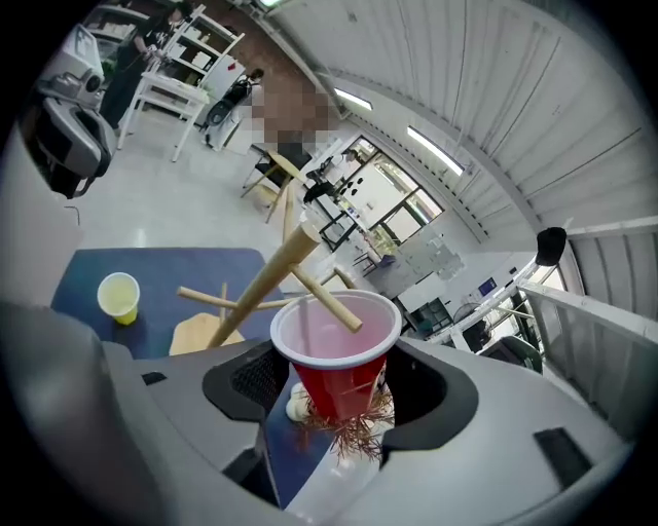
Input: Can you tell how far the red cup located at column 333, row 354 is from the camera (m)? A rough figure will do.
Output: I'd estimate 0.10 m.
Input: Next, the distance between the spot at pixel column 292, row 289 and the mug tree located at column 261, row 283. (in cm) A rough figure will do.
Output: Estimated: 155 cm.
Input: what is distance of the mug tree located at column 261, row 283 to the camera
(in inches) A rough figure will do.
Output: 5 in, roughly.
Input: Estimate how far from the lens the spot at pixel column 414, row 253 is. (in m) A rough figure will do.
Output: The camera is 3.19 m from the spot at pixel column 414, row 253.
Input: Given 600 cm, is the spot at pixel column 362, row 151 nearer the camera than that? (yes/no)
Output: Yes.
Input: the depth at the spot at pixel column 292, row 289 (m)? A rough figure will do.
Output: Looks like 1.60 m.
